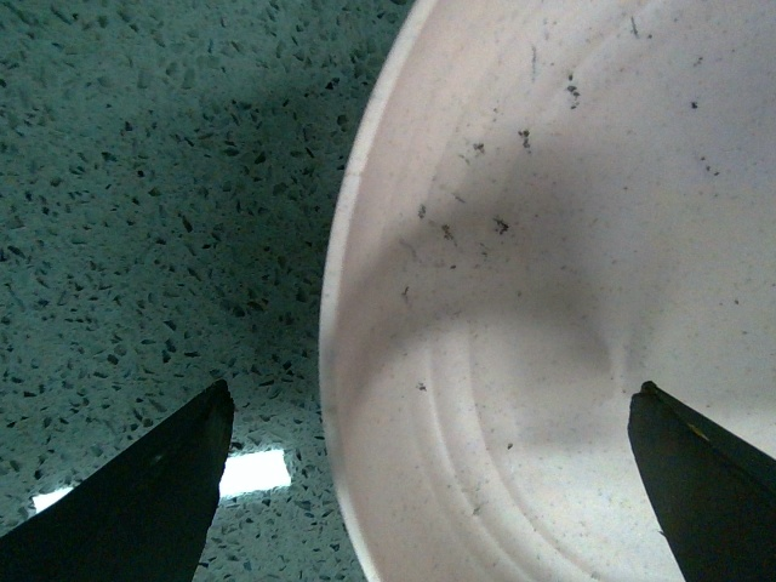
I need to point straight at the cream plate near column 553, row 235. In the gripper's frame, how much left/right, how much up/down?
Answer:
2.8 centimetres to the right, 2.8 centimetres up
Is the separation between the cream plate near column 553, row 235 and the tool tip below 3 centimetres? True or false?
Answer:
False
